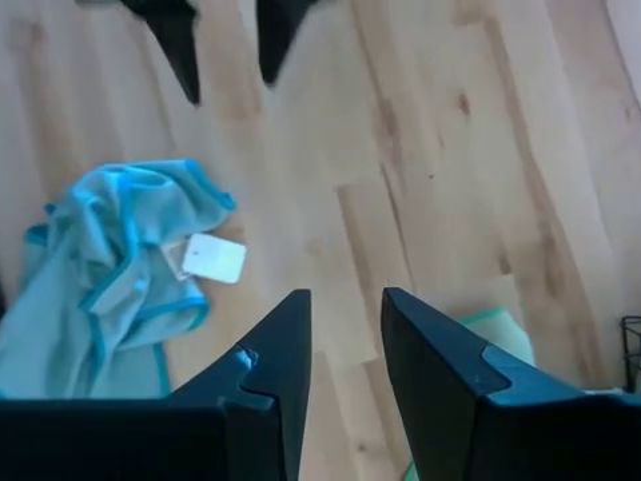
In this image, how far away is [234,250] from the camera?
1.248 ft

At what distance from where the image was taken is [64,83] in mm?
388

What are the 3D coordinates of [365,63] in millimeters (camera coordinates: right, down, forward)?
(39, -156, 383)

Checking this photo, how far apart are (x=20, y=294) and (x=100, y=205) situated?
0.115 metres

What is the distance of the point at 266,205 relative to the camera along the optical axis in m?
0.384

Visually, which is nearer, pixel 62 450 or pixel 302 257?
pixel 62 450

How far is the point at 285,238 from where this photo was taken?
383 mm

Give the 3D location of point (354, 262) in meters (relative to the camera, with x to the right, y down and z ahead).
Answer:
(0.030, 0.019, 0.382)

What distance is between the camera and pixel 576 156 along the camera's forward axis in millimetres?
379

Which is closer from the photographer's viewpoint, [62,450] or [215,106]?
[62,450]

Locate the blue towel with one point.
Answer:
(103,294)

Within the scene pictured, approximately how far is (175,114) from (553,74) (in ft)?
1.101

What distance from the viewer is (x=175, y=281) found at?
37.1cm

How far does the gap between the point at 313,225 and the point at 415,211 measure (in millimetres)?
91

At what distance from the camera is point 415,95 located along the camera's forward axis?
0.382m

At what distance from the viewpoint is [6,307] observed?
38.5 centimetres

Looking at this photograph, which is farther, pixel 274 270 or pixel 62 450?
pixel 274 270

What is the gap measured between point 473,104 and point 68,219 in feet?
1.181
